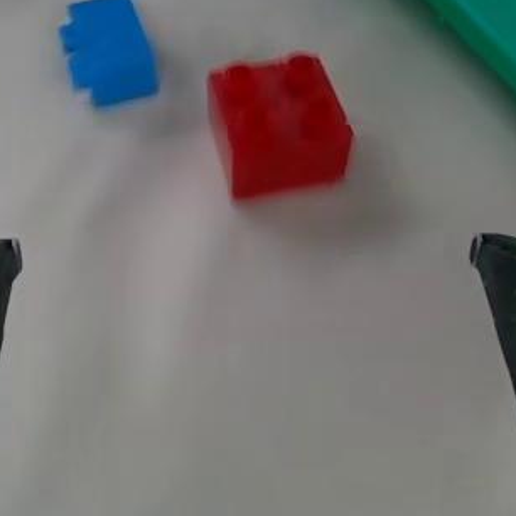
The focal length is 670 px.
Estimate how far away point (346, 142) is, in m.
0.166
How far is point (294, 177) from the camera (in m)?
0.173
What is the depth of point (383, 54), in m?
0.208
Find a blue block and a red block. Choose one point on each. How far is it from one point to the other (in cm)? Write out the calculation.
Blue block: pixel (105, 44), depth ≈ 19.5 cm
Red block: pixel (282, 129), depth ≈ 16.6 cm
Difference across the image ≈ 5.6 cm
Depth difference = 19.5 − 16.6 = 2.9 cm
Distance = √(difference across the image² + depth difference²) = √(5.6² + 2.9²) = 6.3 cm
